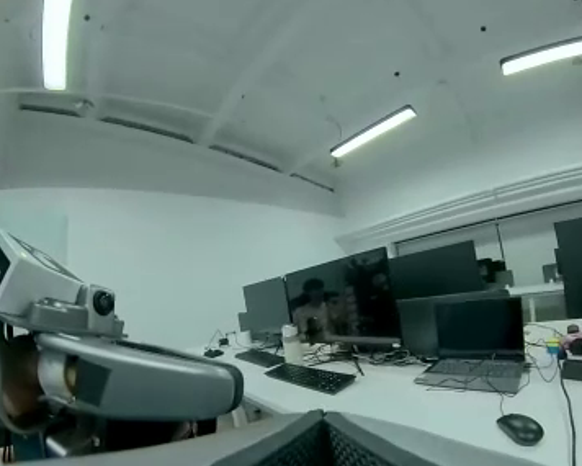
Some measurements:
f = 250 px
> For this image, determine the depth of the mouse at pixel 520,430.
Roughly 0.227 m.
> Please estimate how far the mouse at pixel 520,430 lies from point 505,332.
Roughly 0.446 m.
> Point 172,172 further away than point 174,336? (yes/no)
Yes.
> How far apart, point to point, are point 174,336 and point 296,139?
Roughly 3.256 m.
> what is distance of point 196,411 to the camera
Roughly 0.088 m.
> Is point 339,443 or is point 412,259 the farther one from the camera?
Point 412,259.
